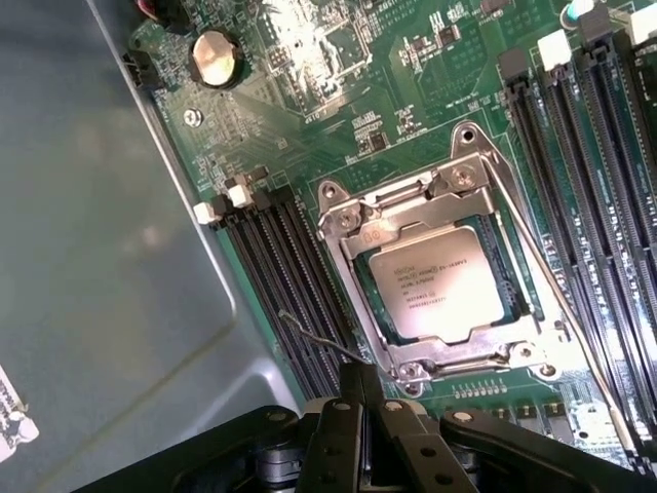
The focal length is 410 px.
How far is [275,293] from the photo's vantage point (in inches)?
7.41

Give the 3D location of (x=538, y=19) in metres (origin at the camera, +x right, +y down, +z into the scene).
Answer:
(0.065, -0.071, 0.123)

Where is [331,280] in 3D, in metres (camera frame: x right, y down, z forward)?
(0.001, 0.013, 0.178)

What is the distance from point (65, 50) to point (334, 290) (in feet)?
0.469

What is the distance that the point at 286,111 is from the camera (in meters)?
0.162

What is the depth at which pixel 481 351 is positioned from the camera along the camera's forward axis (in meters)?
0.157

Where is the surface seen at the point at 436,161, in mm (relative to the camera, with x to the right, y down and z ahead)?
(40, -33, 147)

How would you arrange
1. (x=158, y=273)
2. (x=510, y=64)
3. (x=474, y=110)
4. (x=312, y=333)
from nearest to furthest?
(x=510, y=64) → (x=474, y=110) → (x=158, y=273) → (x=312, y=333)

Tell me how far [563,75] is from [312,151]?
0.089 meters

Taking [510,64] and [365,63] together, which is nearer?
[510,64]

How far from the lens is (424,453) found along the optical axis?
8.4 centimetres

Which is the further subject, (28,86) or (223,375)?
(223,375)

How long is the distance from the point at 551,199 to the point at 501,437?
0.082 meters

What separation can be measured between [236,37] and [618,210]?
152 millimetres

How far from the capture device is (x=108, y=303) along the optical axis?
14.1 cm

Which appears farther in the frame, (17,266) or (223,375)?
(223,375)

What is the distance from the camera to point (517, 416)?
0.164 metres

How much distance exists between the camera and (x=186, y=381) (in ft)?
0.524

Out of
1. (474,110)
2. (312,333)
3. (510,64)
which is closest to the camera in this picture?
(510,64)

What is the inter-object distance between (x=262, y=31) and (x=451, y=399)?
171 millimetres

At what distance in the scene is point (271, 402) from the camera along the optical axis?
0.673 ft

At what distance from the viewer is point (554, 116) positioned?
126mm

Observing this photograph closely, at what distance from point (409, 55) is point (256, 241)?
0.319 feet
